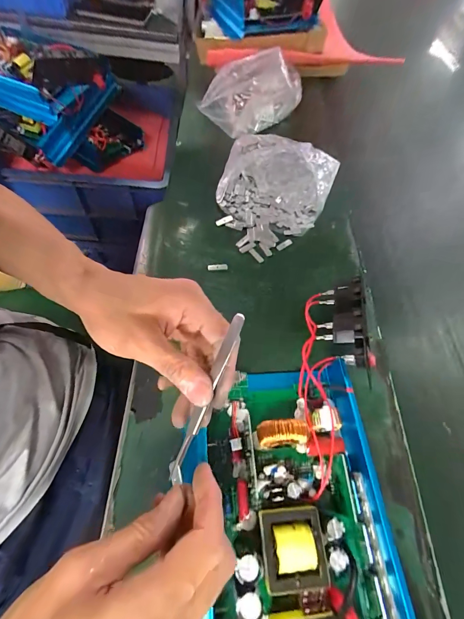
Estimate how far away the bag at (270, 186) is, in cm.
44.6
